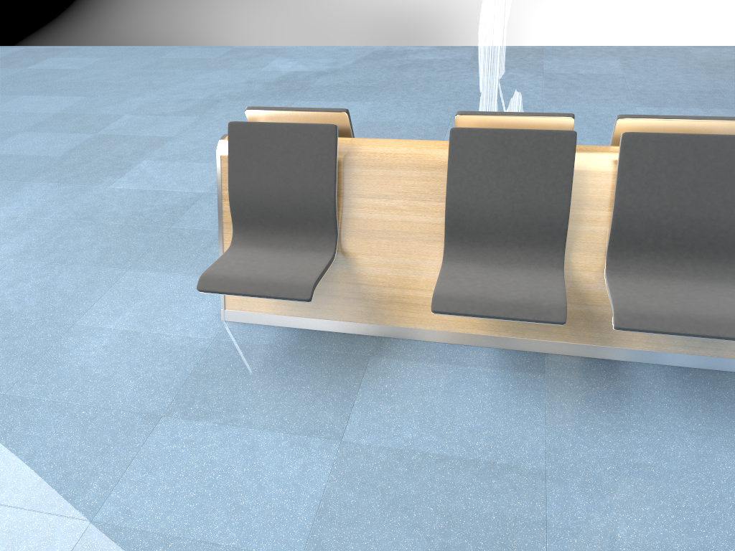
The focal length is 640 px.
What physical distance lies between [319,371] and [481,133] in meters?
1.19

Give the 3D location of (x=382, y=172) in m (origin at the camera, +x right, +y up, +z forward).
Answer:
(0.06, 0.44, 2.72)

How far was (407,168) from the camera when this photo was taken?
8.83 ft

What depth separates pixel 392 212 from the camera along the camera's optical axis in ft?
9.02

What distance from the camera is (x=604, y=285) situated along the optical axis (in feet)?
8.57

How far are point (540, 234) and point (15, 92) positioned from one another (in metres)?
6.20

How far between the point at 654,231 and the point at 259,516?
70.7 inches

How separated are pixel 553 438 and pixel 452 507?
19.3 inches

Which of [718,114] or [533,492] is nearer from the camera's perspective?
[533,492]

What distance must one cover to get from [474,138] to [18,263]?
8.81 feet

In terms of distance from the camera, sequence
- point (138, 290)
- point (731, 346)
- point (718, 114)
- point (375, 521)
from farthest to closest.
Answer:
point (718, 114) > point (138, 290) > point (731, 346) > point (375, 521)

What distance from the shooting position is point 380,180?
8.95ft

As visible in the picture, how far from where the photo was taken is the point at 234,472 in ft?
7.47

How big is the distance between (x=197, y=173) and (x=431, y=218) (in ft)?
8.03

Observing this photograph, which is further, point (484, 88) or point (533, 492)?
point (484, 88)

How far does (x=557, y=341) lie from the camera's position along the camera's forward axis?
271cm

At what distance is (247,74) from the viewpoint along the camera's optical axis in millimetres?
6755

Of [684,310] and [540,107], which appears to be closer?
[684,310]

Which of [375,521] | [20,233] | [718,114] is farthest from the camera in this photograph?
[718,114]

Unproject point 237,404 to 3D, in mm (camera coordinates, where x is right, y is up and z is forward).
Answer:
(-522, -519, 2566)

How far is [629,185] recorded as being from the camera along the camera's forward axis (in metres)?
2.44

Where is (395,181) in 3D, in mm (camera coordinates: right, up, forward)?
(121, 402, 2714)

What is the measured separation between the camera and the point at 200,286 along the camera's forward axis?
8.53 ft
